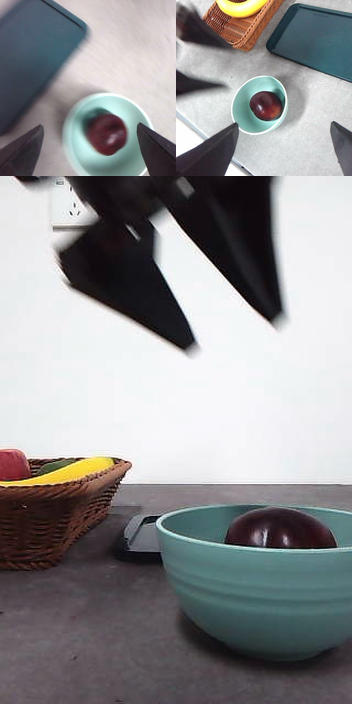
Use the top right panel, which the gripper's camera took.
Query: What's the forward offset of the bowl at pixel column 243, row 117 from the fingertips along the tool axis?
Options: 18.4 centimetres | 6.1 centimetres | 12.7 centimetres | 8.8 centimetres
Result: 18.4 centimetres
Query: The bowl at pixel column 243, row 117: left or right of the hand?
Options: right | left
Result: left
